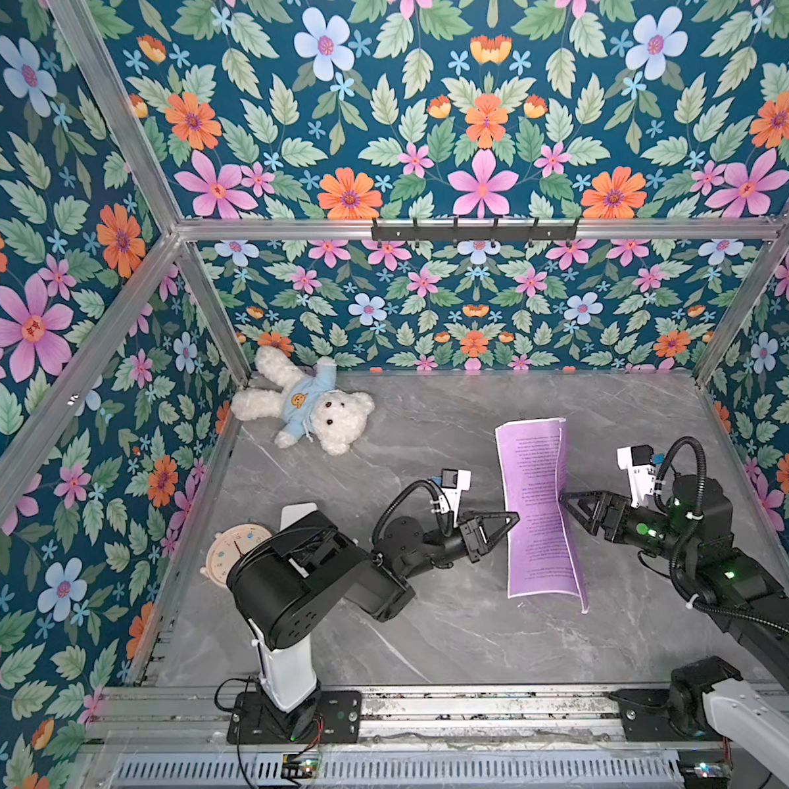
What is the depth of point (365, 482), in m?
1.041
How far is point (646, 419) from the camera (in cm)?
113.8
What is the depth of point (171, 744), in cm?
73.5
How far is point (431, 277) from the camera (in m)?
1.055
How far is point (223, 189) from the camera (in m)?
0.900
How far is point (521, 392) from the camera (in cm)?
118.6
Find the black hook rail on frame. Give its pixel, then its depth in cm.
(415, 233), 93.0 cm
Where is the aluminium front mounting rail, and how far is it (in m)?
(143, 722), 0.763 m
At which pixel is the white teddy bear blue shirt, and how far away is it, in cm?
(308, 402), 105.1 cm
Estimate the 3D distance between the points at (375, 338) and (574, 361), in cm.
51.0
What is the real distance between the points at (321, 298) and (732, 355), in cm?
97.6
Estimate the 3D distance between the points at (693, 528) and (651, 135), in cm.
67.1
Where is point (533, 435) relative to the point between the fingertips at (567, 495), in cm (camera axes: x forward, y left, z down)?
6.0, 4.3, -9.2
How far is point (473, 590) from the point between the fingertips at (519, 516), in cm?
20.0
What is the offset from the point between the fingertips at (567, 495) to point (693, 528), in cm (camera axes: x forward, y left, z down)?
-18.5, -10.5, 1.0
